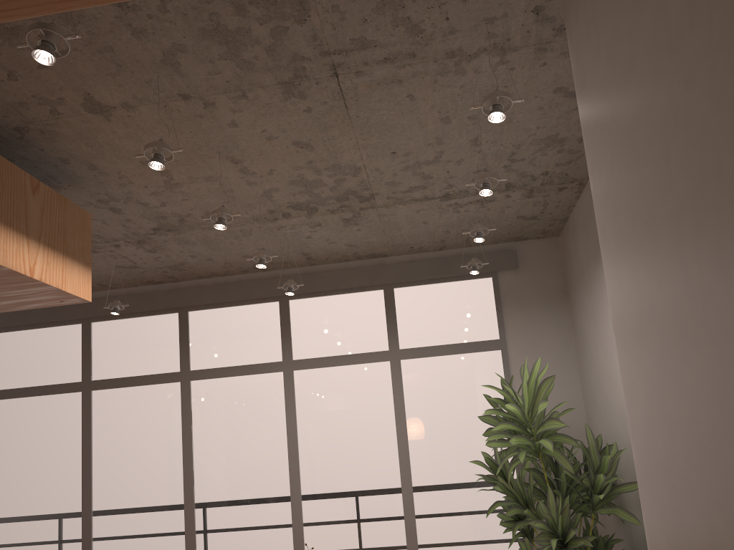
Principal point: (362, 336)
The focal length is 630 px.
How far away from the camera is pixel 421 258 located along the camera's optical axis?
6.02 metres

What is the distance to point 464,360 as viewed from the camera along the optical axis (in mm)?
5791

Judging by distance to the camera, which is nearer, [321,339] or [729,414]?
[729,414]

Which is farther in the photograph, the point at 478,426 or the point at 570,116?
the point at 478,426

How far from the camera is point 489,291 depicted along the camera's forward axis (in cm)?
587

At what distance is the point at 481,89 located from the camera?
3.33m

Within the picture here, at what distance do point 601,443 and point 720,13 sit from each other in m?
4.29

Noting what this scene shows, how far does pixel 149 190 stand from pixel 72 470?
10.7 ft

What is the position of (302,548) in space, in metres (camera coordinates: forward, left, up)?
(5.69, 0.54, -1.91)

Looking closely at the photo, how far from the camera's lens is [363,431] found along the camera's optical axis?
580cm

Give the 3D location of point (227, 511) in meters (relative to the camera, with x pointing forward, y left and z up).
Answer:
(5.84, 1.25, -1.62)

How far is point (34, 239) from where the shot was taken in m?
3.40

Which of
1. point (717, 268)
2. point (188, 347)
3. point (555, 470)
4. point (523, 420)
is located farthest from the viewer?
point (188, 347)

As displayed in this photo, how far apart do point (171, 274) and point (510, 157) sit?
3431 mm

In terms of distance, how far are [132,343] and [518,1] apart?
15.9 feet

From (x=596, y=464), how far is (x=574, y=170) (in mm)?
2037

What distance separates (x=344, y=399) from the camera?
19.3 feet

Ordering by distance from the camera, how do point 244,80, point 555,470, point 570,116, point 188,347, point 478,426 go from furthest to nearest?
point 188,347 > point 478,426 > point 555,470 > point 570,116 > point 244,80

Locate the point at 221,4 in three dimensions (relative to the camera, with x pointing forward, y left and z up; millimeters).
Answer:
(2569, 570, 1348)

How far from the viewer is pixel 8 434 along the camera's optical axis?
6269 mm

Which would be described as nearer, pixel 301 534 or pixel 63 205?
pixel 63 205

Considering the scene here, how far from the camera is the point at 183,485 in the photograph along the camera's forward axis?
5934mm

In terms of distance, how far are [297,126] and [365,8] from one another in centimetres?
99
